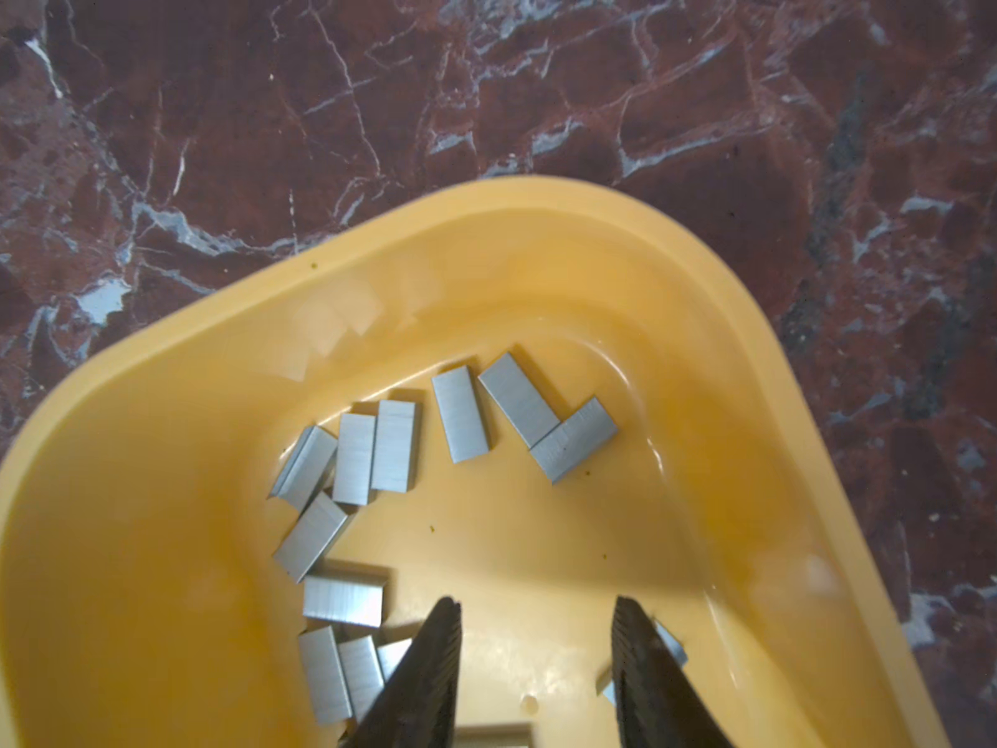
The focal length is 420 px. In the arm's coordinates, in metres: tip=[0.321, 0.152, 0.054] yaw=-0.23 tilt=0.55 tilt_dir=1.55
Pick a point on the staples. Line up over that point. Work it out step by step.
Staples: at (461, 413)
Spot straight below the gripper: (543, 554)
Error right in the image ≈ -0.025 m
Error up in the image ≈ 0.041 m
Image right, in the arm's axes = (cos(yaw), sin(yaw)) = (cos(-0.23), sin(-0.23)) = (0.974, -0.228)
Image up, in the arm's axes = (-sin(yaw), cos(yaw)) = (0.228, 0.974)
Move = error right × image right + error up × image up = -0.025 × (0.974, -0.228) + 0.041 × (0.228, 0.974) = (-0.015, 0.046) m
Target = tip + move = (0.321, 0.152) + (-0.015, 0.046) = (0.306, 0.198) m
Length of the move = √((-0.015)² + 0.046²) = 0.048 m
Lined up before the move (within 0.02 m)? 0.048 ≥ 0.02, so no
